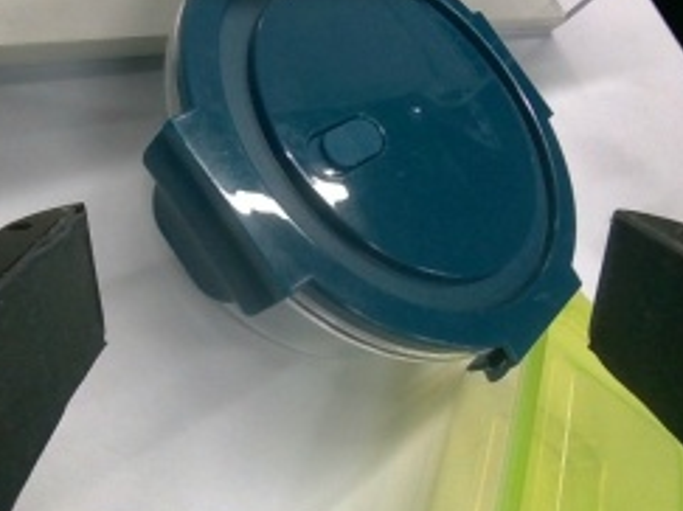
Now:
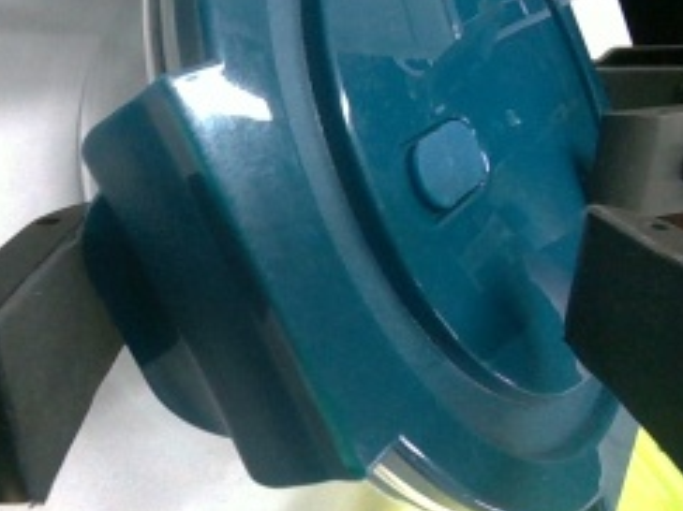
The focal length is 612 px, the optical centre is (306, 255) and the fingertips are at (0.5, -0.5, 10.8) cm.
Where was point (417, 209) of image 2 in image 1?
[326, 168]
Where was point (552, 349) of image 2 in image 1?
[458, 254]
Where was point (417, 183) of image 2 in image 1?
[326, 155]
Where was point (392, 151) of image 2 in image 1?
[306, 139]
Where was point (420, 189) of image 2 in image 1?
[328, 157]
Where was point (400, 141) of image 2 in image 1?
[312, 133]
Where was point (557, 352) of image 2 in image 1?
[463, 256]
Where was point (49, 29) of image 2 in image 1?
[140, 116]
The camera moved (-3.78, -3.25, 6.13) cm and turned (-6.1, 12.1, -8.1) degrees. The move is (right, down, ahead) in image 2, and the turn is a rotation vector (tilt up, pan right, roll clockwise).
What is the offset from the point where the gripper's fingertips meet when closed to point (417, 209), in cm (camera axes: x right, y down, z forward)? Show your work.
Match in image 1: (326, 168)
Lens distortion: small
Without the rotation = (326, 168) rotated by (6.1, -12.1, 8.1) degrees = (212, 93)
Parallax in x = 212 − 417 = -205 px
Pixels from centre = 212 − 306 = -94 px
Depth = (focal length × move right − pixels from centre × move ahead) ÷ parallax = (612 × (-3.78) − (-94) × 6.13) ÷ (-205) = (-2313.36 − (-576.22)) ÷ (-205) = -1737.14 ÷ (-205) = 8.5 cm
Right of the camera = (x − centre x) × depth ÷ focal length = (417 − 306) × 8.5 ÷ 612 = 1.5 cm
Down from the camera = (y − centre y) × depth ÷ focal length = (209 − 255) × 8.5 ÷ 612 = -0.6 cm
Offset = (right, down, depth) − fingertips = (1.5, -0.6, 8.5) − (0.5, -0.5, 10.8) = (1.0, -0.1, -2.3) cm
Between the fingers? yes
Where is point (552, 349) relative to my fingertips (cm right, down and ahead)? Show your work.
Match in image 1: (458, 254)
Lens distortion: small
Without the rotation = (458, 254) rotated by (6.1, -12.1, 8.1) degrees = (330, 201)
Parallax in x = 330 − 552 = -222 px
Pixels from centre = 330 − 306 = 24 px
Depth = (focal length × move right − pixels from centre × move ahead) ÷ parallax = (612 × (-3.78) − 24 × 6.13) ÷ (-222) = (-2313.36 − 147.12) ÷ (-222) = -2460.48 ÷ (-222) = 11.1 cm
Right of the camera = (x − centre x) × depth ÷ focal length = (552 − 306) × 11.1 ÷ 612 = 4.5 cm
Down from the camera = (y − centre y) × depth ÷ focal length = (349 − 255) × 11.1 ÷ 612 = 1.7 cm
Offset = (right, down, depth) − fingertips = (4.5, 1.7, 11.1) − (0.5, -0.5, 10.8) = (4.0, 2.2, 0.3) cm
Between the fingers? no
